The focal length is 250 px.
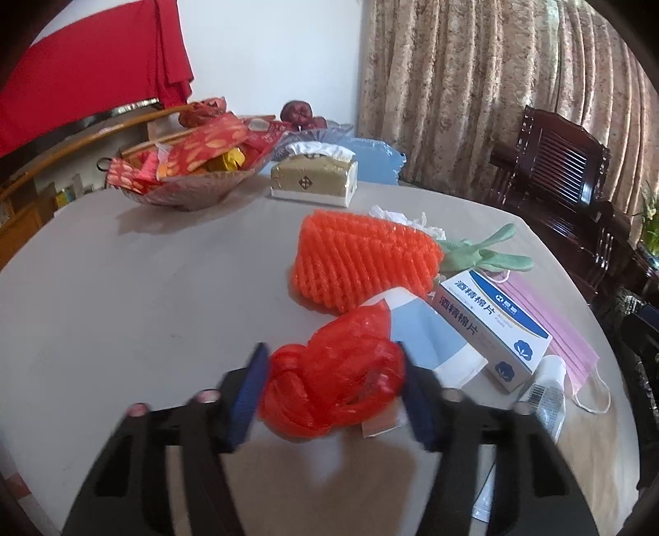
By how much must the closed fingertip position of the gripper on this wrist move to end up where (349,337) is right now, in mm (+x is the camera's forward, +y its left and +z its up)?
(-19, -9, 9)

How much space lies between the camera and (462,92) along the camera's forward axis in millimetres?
1309

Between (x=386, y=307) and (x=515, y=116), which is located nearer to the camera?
(x=386, y=307)

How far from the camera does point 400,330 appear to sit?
137 mm

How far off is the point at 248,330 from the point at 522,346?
206mm

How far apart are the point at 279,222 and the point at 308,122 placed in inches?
14.33

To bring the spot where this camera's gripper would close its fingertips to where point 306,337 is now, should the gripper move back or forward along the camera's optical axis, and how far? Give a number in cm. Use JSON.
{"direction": "forward", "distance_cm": 5.2}

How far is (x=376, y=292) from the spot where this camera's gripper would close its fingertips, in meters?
0.057

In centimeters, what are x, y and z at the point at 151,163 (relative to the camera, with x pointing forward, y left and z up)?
(26.8, 25.8, 16.9)

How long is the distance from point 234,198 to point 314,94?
193.9 cm

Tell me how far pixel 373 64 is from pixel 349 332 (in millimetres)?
2574

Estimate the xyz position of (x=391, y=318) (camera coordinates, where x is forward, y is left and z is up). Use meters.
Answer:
(0.139, -0.035, -0.021)

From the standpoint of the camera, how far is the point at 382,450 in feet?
0.395

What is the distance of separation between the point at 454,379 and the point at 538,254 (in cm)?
33.2

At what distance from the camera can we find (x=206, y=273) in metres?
0.229

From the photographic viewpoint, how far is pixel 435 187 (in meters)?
1.904

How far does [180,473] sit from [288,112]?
2.106ft

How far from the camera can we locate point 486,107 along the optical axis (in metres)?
1.251

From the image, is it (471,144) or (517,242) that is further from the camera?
(471,144)

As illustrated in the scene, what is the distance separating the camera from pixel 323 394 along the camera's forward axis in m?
0.100

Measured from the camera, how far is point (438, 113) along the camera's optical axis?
1.564 metres

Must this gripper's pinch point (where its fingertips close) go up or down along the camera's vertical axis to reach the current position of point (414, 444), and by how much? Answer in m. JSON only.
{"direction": "down", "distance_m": 0.063}

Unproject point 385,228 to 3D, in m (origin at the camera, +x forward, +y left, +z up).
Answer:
(0.172, -0.039, 0.037)

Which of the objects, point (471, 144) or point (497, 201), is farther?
point (471, 144)

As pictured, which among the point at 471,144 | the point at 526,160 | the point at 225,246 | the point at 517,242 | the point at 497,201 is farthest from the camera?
the point at 471,144

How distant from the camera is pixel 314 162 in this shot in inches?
12.98

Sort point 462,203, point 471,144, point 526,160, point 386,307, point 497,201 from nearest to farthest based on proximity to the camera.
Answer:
point 386,307, point 462,203, point 497,201, point 526,160, point 471,144
